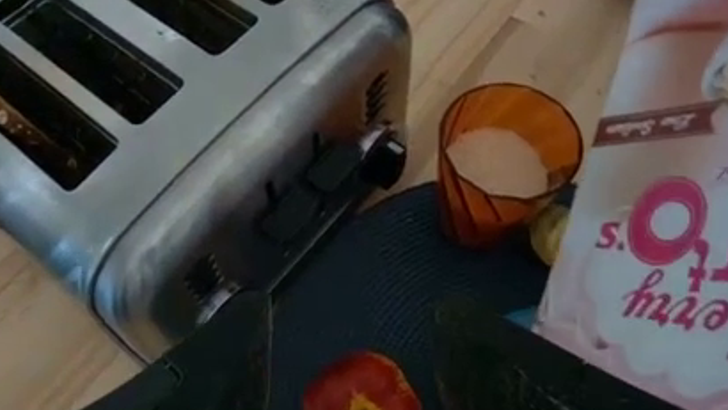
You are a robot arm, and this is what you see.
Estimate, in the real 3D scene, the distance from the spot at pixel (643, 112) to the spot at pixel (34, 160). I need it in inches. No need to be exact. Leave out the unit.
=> 12
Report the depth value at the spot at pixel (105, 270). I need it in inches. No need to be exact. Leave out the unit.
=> 10
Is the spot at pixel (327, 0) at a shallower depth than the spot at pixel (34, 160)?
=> No
